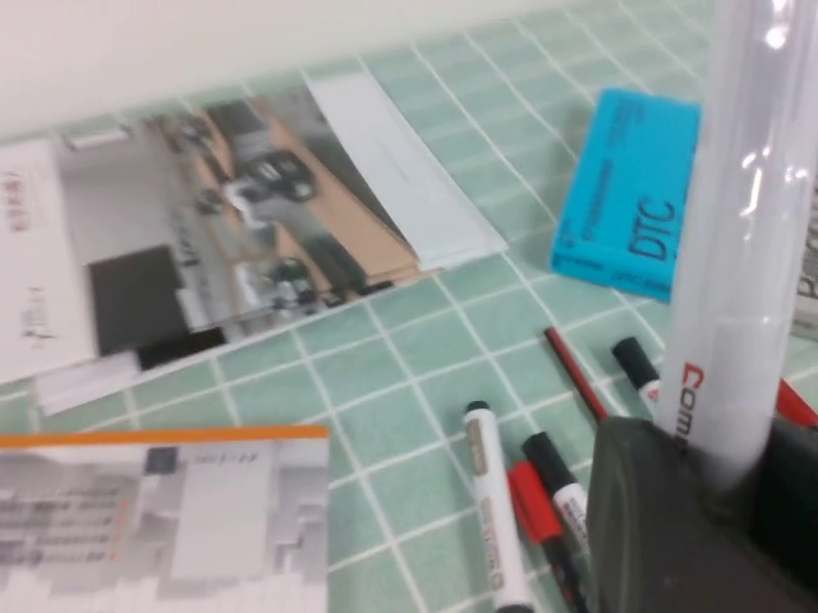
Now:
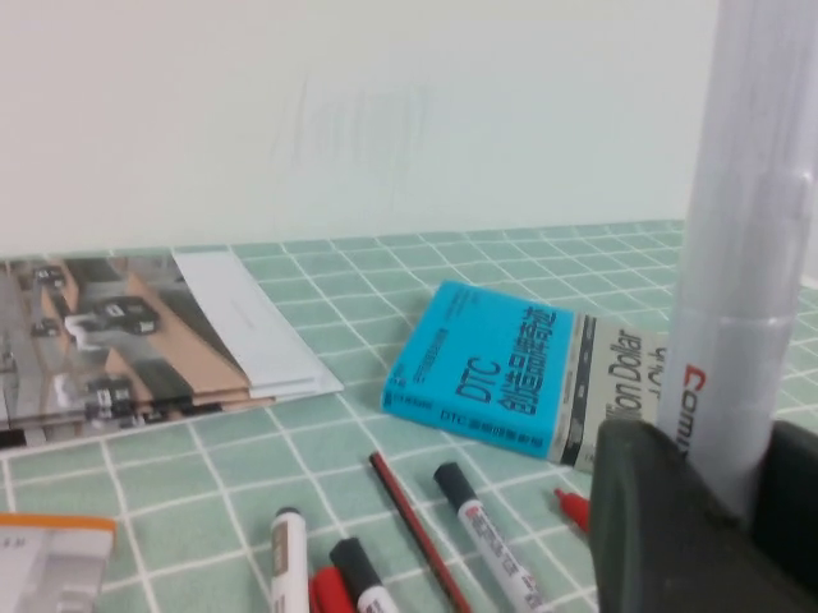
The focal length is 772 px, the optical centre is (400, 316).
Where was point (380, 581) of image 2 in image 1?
[571, 473]
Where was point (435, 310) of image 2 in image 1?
[597, 136]
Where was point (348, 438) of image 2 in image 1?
[520, 307]
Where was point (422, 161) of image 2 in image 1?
out of view
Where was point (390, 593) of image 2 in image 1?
[582, 483]
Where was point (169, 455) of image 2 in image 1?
[354, 339]
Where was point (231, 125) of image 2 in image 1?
out of view
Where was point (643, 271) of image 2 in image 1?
out of view
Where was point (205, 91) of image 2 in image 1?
out of view
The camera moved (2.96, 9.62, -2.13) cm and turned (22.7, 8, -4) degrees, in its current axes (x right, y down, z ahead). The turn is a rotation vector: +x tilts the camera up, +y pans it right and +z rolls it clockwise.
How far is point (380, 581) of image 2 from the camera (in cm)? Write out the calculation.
Same point in image 1: (571, 473)
Lens distortion: small
Corrected for the turn = (571, 473) rotated by (-22.7, -8, 4) degrees = (455, 843)
Disparity in y = 843 - 581 = 262 px
Pixels from centre = 843 - 316 = 527 px
Depth = (focal length * move down - pixels from centre * move ahead) / disparity = (772 * 9.62 - 527 * (-2.13)) / 262 = (7426.64 - (-1122.51)) / 262 = 8549.15 / 262 = 32.6 cm
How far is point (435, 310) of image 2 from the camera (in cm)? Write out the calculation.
Same point in image 1: (597, 136)
Lens distortion: small
Corrected for the turn = (597, 136) rotated by (-22.7, -8, 4) degrees = (484, 457)
Disparity in y = 457 - 310 = 147 px
Pixels from centre = 457 - 316 = 141 px
Depth = (focal length * move down - pixels from centre * move ahead) / disparity = (772 * 9.62 - 141 * (-2.13)) / 147 = (7426.64 - (-300.33)) / 147 = 7726.97 / 147 = 52.6 cm
